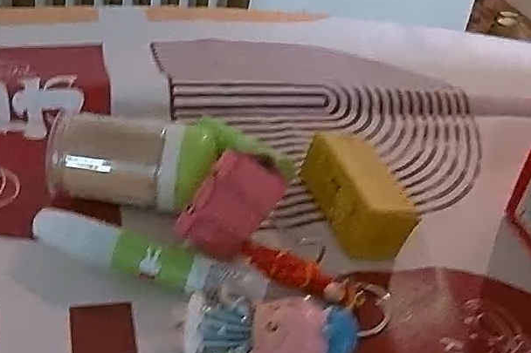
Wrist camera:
the green-and-white glue stick at column 130, row 253 observed depth (cm) ... 28.6
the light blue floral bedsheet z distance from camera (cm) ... No light blue floral bedsheet in this image.
length (the yellow block) (cm) ... 7.8
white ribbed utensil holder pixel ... White ribbed utensil holder not found.
toothpick jar (x, y) ... column 113, row 166
